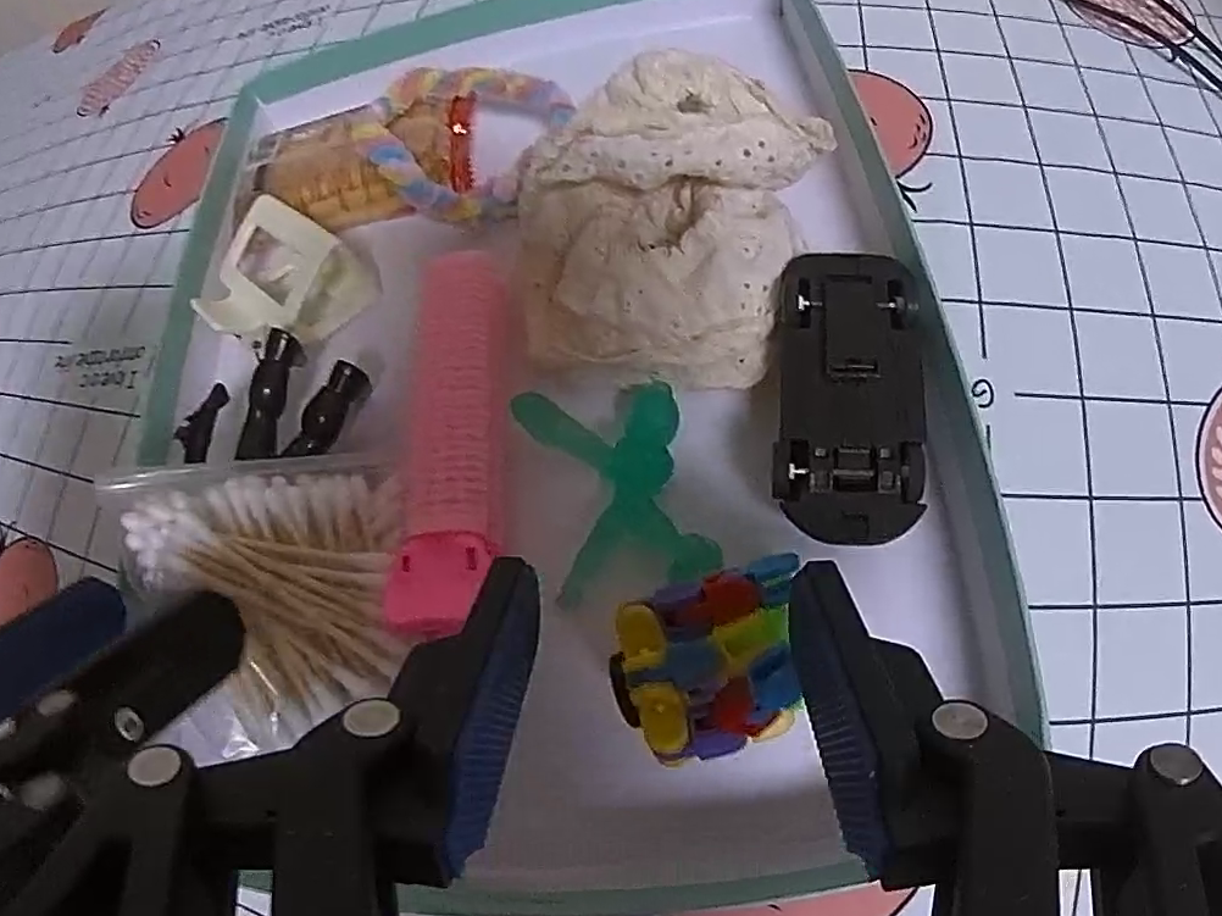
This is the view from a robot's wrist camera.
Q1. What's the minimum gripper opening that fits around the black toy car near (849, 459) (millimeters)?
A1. 34 millimeters

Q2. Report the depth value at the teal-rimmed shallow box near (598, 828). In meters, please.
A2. 0.16 meters

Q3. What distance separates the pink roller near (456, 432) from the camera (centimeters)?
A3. 18 centimeters

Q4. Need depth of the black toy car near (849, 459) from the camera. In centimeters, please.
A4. 17 centimeters

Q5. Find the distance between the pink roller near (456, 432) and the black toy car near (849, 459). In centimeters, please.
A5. 9 centimeters

